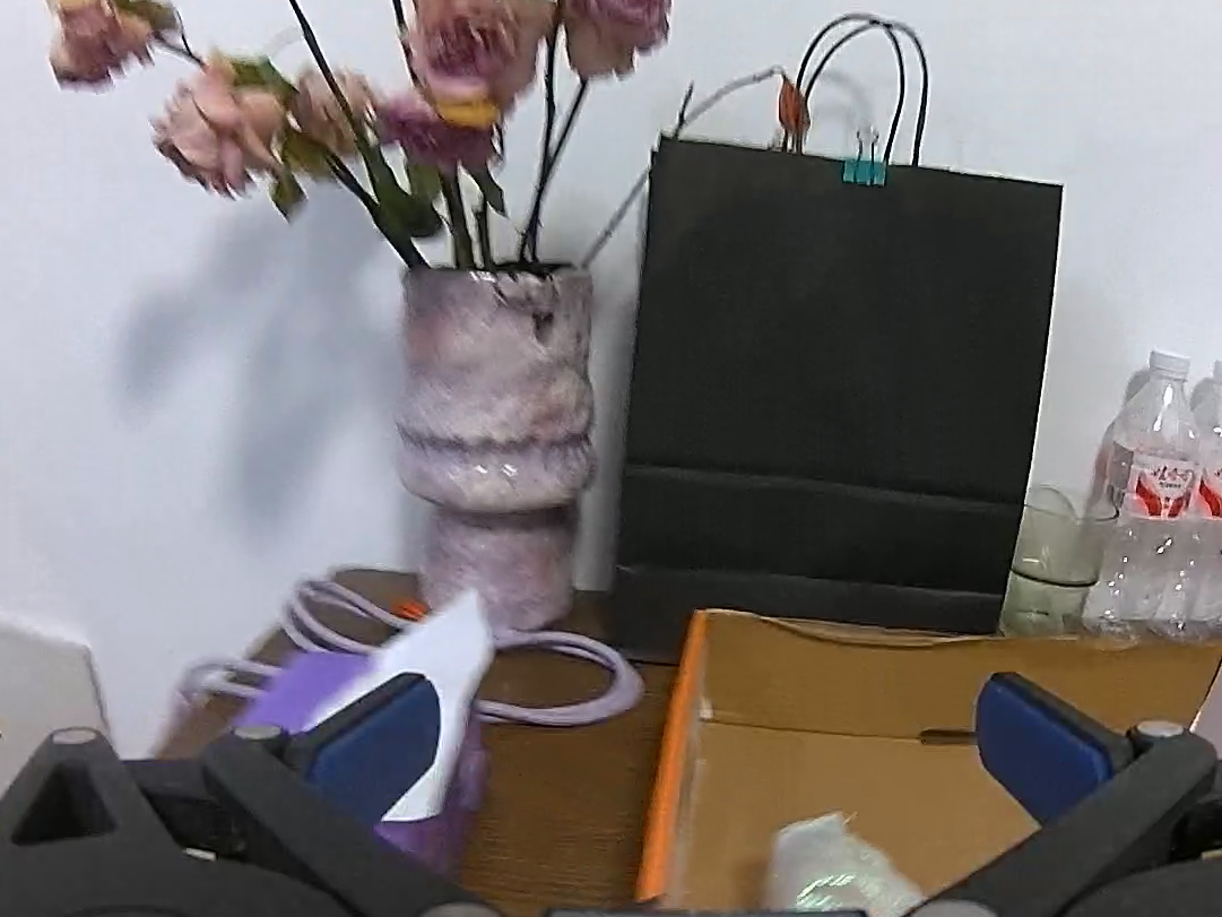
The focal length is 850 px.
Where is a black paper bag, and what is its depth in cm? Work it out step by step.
Position in the image: (838, 347)
Opposite edges: (631, 393), (1033, 434)
Apparent size = sqrt((1033 - 631)**2 + (434 - 393)**2) = 404 px
True size ~ 24.7 cm
Depth = focal length * true size / apparent size = 850 * 24.7 / 404 = 52.0 cm
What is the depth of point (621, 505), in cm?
51.5
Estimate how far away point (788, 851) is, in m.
0.296
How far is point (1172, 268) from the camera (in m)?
0.575
